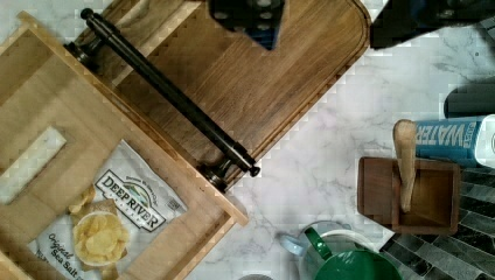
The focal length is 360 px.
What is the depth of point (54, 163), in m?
0.495
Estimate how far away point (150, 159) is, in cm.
50.4
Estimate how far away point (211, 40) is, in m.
0.530
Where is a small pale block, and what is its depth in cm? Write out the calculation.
Pixel: (29, 167)
Edge pixels: (19, 157), (37, 174)
Apparent size = sqrt((37 - 19)^2 + (174 - 157)^2) = 25 px
Real size: about 3.0 cm
Depth = focal length * real size / apparent size = 360 * 3.0 / 25 = 43.2 cm
